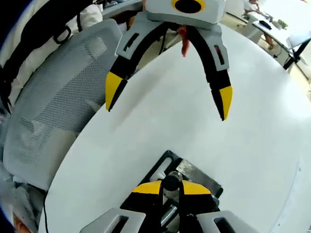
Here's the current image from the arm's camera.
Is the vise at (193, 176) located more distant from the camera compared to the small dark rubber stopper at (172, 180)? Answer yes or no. yes
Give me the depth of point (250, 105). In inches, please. Approximately 9.7 inches.
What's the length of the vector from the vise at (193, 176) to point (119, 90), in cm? Around 15.9 centimeters, point to point.
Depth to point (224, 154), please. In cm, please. That's 20.6 centimeters.
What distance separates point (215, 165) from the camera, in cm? Its depth is about 20.0 centimeters.
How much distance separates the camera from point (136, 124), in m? About 0.241 meters.
